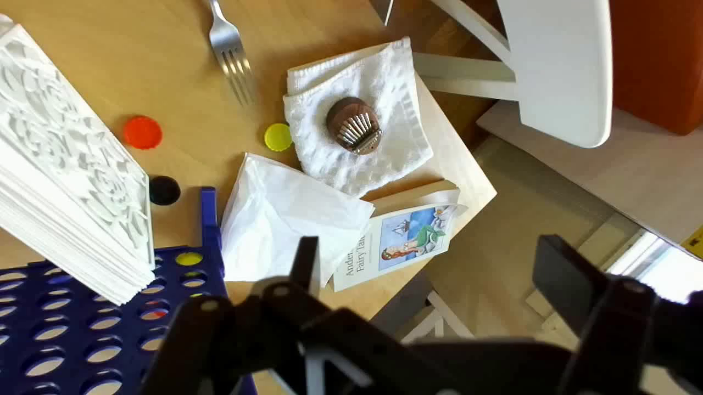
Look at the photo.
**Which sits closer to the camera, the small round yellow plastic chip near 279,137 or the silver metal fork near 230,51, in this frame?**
The silver metal fork.

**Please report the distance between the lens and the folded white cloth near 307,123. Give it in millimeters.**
Approx. 428 millimeters.

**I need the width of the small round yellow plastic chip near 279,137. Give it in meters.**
Approx. 0.030 meters.

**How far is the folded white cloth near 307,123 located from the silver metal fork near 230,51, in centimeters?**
Approx. 10.1 centimeters.

